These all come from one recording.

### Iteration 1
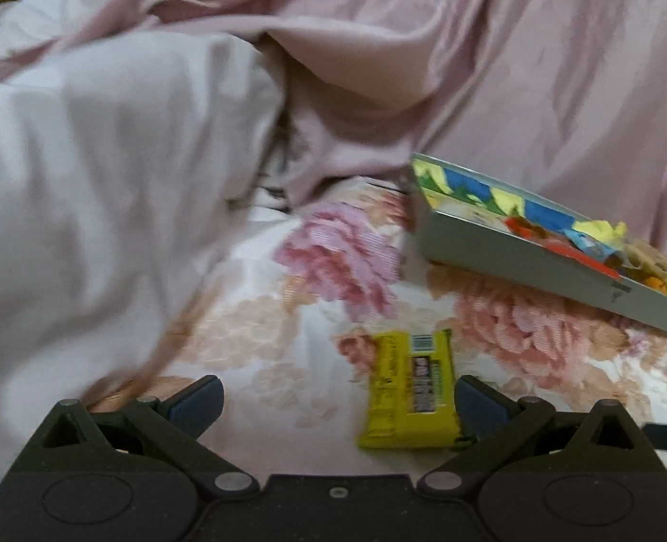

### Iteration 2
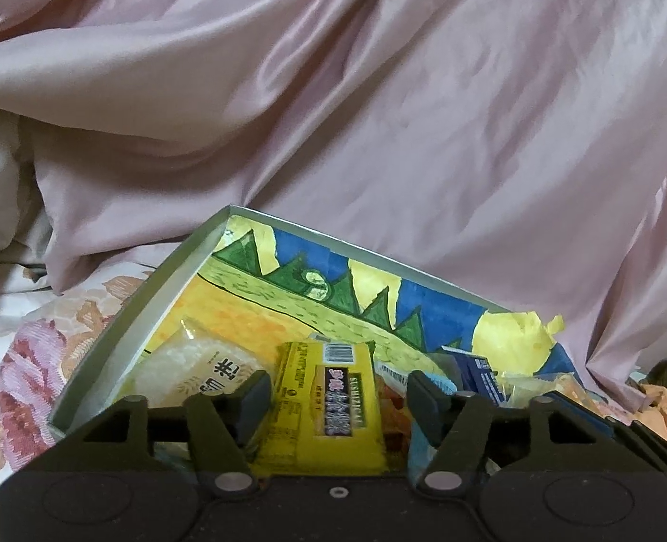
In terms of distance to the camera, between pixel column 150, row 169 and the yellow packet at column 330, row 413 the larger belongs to pixel column 150, row 169.
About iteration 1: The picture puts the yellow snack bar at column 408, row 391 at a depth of 20 centimeters.
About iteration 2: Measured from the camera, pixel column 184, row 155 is 28 centimeters away.
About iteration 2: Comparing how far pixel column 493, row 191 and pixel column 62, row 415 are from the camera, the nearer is pixel column 62, row 415.
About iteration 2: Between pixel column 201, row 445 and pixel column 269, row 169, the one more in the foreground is pixel column 201, row 445.
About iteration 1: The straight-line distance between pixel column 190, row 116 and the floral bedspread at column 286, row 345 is 16 centimeters.
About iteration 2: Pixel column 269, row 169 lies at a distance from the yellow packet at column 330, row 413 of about 25 centimeters.
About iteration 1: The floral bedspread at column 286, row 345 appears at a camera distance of 24 centimeters.
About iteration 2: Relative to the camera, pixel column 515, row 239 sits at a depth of 41 centimeters.
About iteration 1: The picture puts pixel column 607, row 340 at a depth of 27 centimeters.
